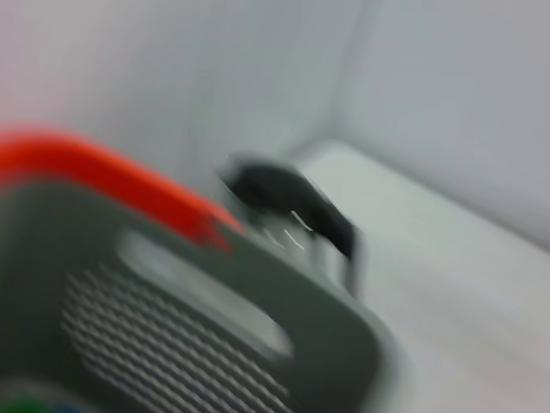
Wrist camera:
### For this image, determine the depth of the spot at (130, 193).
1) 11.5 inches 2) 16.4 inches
2

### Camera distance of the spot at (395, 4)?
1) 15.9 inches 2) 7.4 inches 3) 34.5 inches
3

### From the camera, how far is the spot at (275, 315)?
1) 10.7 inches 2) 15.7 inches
2

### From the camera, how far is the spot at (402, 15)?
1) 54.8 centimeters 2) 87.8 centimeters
2

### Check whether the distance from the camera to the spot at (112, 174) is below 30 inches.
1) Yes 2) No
1

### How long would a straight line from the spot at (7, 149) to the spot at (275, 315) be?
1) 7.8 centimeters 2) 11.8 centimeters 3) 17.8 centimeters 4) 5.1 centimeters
3

